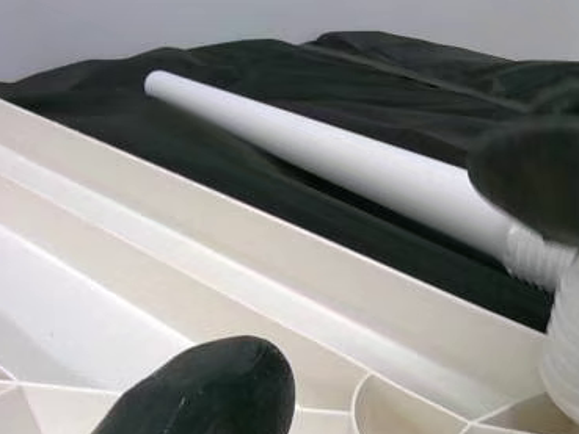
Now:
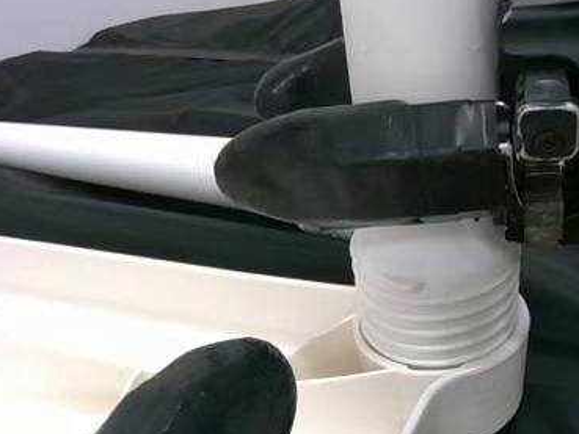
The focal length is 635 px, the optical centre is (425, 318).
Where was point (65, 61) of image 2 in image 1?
[295, 54]
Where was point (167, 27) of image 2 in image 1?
[390, 45]
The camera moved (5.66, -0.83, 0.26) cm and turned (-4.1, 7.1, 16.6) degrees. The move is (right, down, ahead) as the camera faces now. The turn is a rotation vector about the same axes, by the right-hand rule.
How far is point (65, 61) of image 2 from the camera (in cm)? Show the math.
Match in image 1: (295, 54)
Lens distortion: too large to triangulate
Depth by eye ~ 59.5 cm
